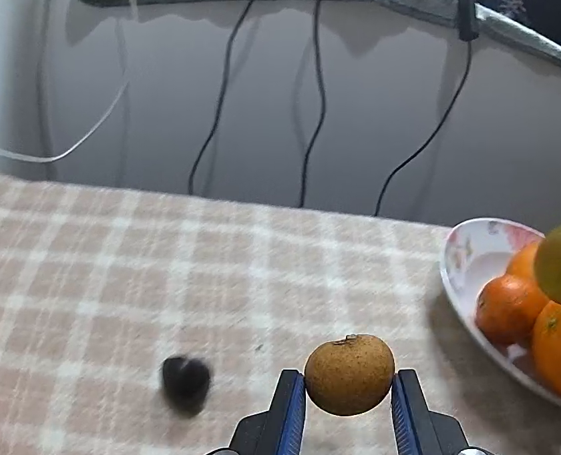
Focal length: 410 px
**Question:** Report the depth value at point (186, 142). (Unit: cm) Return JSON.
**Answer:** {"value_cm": 47.0}

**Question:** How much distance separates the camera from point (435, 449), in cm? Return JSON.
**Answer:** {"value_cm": 7.2}

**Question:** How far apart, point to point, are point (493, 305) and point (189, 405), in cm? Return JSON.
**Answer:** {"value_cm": 16.2}

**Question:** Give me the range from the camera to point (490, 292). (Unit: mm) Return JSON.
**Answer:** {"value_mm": 199}

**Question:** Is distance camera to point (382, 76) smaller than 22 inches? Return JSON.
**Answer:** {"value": true}

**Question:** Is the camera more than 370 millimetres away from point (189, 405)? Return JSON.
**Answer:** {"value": false}

